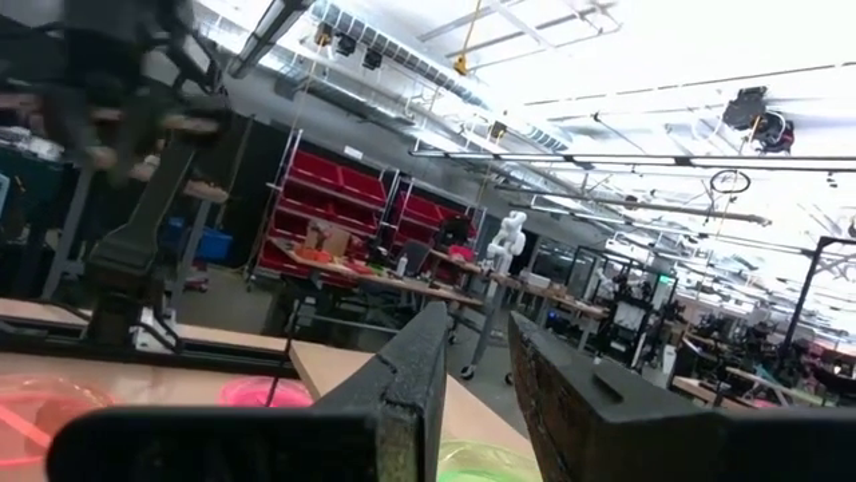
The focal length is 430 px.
the green plate @ (474,462) up/down offset (gripper frame) - Down: 21 centimeters
the green plate @ (474,462) lateral offset relative to the gripper - Right: 2 centimeters
the green plate @ (474,462) forward offset from the jaw tips along the gripper's pointing direction - 15 centimeters
